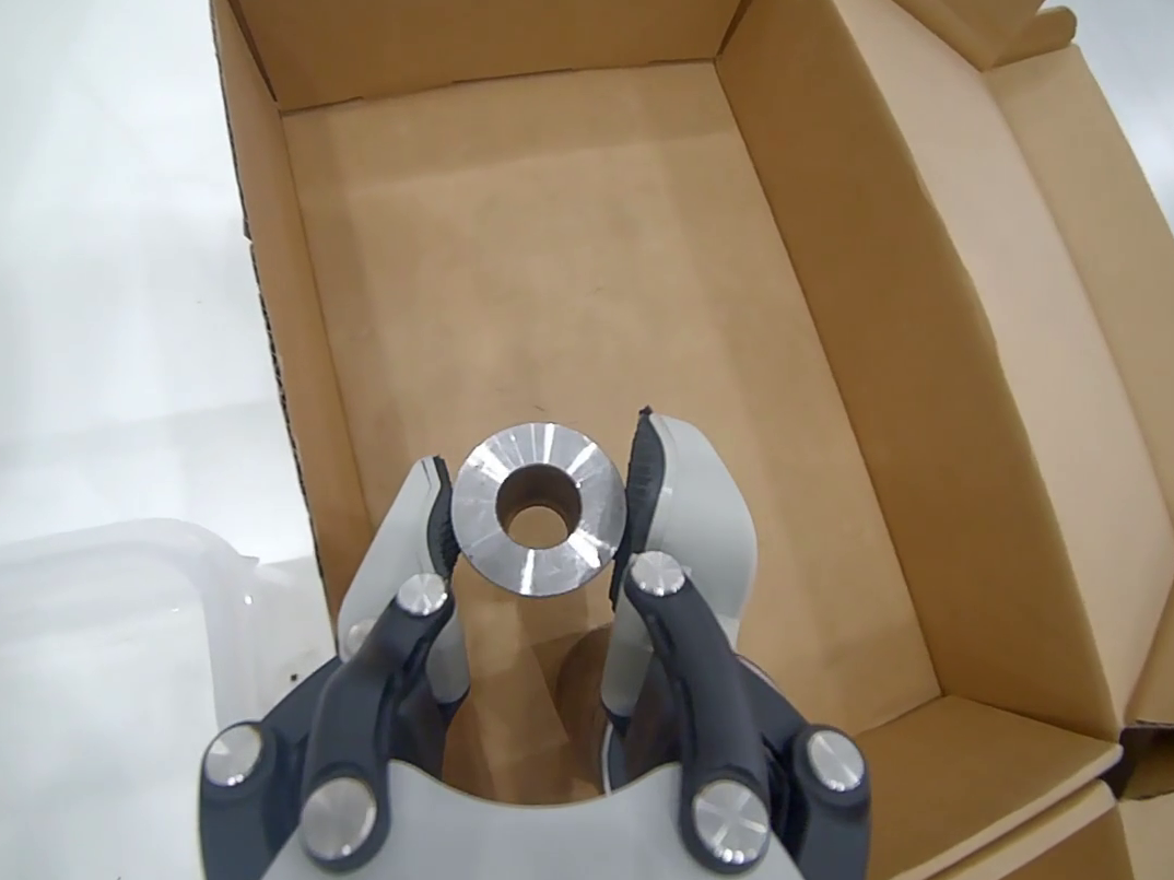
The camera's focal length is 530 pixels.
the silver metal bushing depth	5 inches
